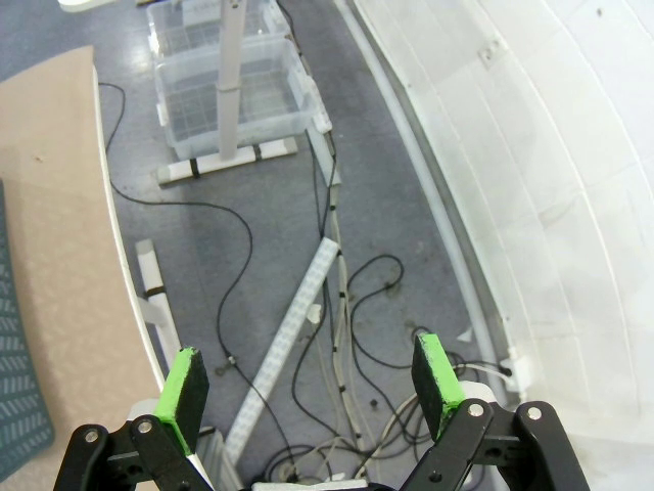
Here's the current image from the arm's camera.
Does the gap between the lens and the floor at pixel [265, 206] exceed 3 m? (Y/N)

N

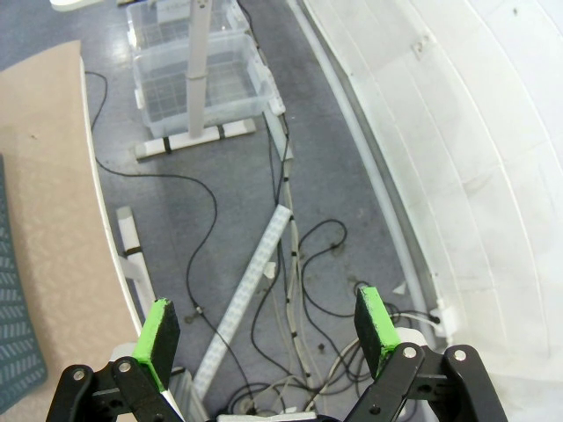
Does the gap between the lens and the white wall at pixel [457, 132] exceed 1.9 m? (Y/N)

N

